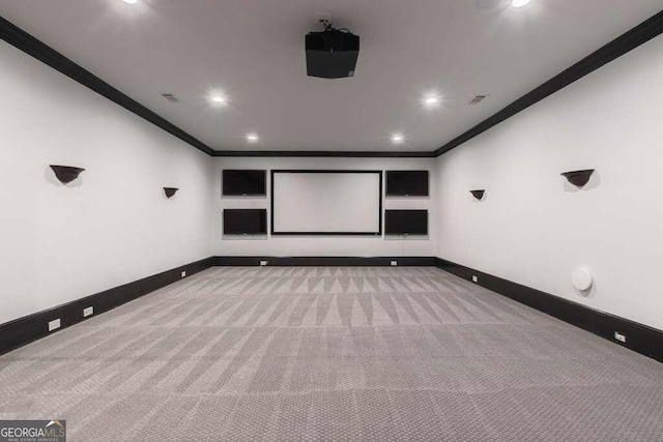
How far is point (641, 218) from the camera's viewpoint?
8.70 feet

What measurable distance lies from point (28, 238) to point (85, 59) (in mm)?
2052

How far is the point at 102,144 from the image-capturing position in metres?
3.79

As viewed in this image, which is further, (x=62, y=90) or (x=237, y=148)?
(x=237, y=148)

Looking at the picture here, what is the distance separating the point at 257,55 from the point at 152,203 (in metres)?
3.32

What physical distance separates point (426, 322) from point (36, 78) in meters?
5.04

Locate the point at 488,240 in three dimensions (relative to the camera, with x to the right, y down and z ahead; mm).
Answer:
(2865, 359, 5105)

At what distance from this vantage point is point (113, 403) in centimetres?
188

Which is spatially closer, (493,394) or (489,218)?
(493,394)

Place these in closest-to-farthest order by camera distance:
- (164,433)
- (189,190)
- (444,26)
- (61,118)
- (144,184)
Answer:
1. (164,433)
2. (444,26)
3. (61,118)
4. (144,184)
5. (189,190)

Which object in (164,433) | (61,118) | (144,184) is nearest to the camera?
(164,433)

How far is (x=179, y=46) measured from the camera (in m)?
2.86

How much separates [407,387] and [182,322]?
2.72m

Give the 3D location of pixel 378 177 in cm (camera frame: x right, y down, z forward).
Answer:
(127, -117, 752)

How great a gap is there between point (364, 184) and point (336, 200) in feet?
2.82

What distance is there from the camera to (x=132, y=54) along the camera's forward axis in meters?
3.04

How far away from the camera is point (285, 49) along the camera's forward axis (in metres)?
2.92

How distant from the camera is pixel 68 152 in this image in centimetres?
328

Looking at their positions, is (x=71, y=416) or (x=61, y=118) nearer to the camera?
(x=71, y=416)

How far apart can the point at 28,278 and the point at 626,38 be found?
6.32 m

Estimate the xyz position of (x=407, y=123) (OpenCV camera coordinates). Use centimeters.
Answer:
(142, -182, 523)

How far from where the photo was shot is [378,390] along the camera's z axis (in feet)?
6.64

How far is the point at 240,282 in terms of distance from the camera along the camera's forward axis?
5590 mm
